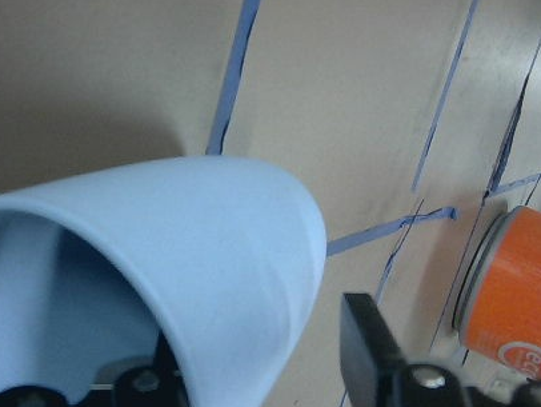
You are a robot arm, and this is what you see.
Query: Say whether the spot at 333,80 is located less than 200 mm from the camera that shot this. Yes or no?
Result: No
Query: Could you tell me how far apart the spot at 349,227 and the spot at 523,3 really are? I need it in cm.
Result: Just about 26.5 cm.
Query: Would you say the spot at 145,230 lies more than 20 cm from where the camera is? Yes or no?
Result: No
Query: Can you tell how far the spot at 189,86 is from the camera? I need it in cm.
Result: 20.4 cm or so.
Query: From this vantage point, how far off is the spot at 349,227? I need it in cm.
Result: Estimated at 36.9 cm.
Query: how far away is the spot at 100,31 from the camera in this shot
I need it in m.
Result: I'd say 0.165 m.
